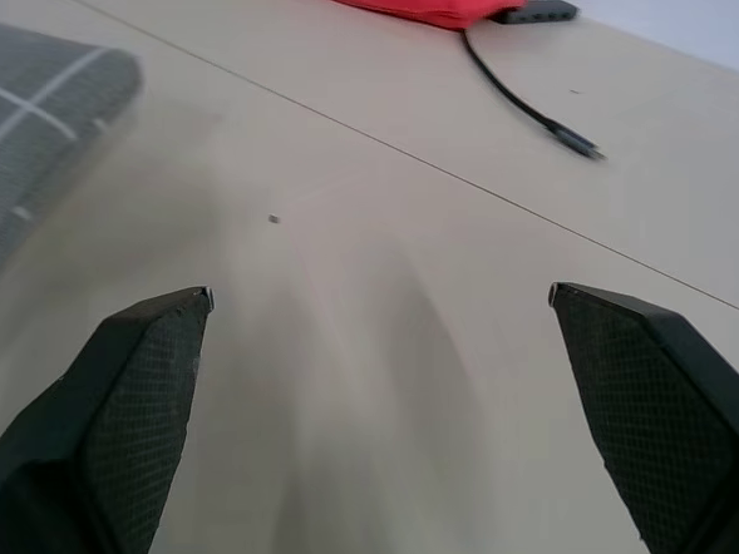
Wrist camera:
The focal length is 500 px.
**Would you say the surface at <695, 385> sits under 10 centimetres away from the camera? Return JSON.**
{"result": true}

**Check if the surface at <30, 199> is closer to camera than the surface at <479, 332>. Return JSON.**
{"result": true}

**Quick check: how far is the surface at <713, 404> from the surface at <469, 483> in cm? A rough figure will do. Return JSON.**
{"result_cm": 8}

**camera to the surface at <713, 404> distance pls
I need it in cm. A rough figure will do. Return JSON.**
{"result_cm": 6}

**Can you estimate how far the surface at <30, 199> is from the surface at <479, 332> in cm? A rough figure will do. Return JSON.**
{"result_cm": 14}

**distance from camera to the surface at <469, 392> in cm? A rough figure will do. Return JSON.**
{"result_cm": 15}

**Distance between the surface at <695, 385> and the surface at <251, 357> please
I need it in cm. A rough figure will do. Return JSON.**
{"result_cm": 11}

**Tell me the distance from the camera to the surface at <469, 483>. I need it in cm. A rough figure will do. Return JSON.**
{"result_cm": 13}

